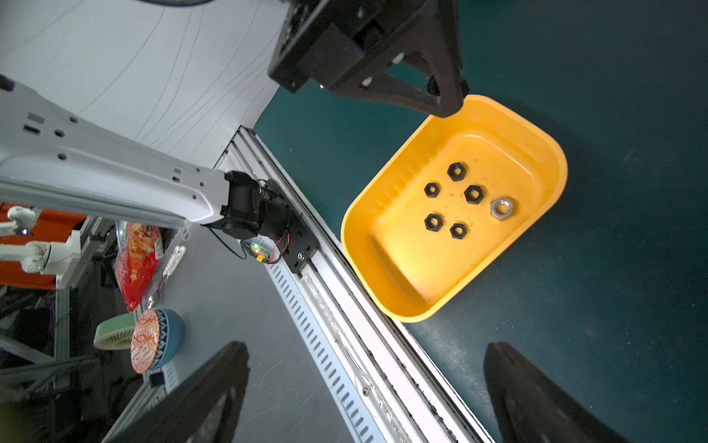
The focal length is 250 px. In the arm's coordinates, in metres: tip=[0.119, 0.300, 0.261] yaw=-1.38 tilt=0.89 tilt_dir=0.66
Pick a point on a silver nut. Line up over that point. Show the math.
Silver nut: at (502, 202)
Spot straight below the gripper: (458, 320)
Gap right in the picture ≈ 0.066 m
Gap up in the picture ≈ 0.129 m
Picture right, in the arm's axes = (cos(yaw), sin(yaw)) = (cos(-1.38), sin(-1.38)) = (0.190, -0.982)
Picture up, in the arm's axes = (-sin(yaw), cos(yaw)) = (0.982, 0.190)
Move = gap right * picture right + gap up * picture up = 0.066 * (0.190, -0.982) + 0.129 * (0.982, 0.190) = (0.139, -0.040) m
Target = tip + move = (0.119, 0.300) + (0.139, -0.040) = (0.258, 0.260) m
Distance to move = sqrt(0.139^2 + (-0.040)^2) = 0.145 m
Lined up already (within 0.02 m)? 0.145 >= 0.02, so no
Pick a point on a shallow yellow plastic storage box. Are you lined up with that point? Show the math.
Shallow yellow plastic storage box: at (414, 266)
Spot straight below the gripper: (458, 320)
Gap right in the picture ≈ -0.049 m
Gap up in the picture ≈ 0.062 m
Picture right, in the arm's axes = (cos(yaw), sin(yaw)) = (cos(-1.38), sin(-1.38)) = (0.190, -0.982)
Picture up, in the arm's axes = (-sin(yaw), cos(yaw)) = (0.982, 0.190)
Move = gap right * picture right + gap up * picture up = -0.049 * (0.190, -0.982) + 0.062 * (0.982, 0.190) = (0.052, 0.060) m
Target = tip + move = (0.119, 0.300) + (0.052, 0.060) = (0.171, 0.360) m
Distance to move = sqrt(0.052^2 + 0.060^2) = 0.079 m
Lined up (within 0.02 m)? 0.079 >= 0.02, so no
